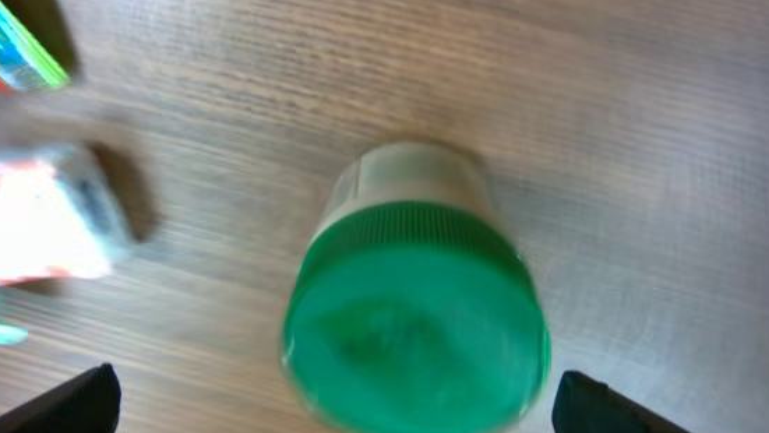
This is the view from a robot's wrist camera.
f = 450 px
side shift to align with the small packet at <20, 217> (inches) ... left by 5
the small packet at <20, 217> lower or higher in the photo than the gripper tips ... higher
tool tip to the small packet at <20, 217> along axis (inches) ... 4
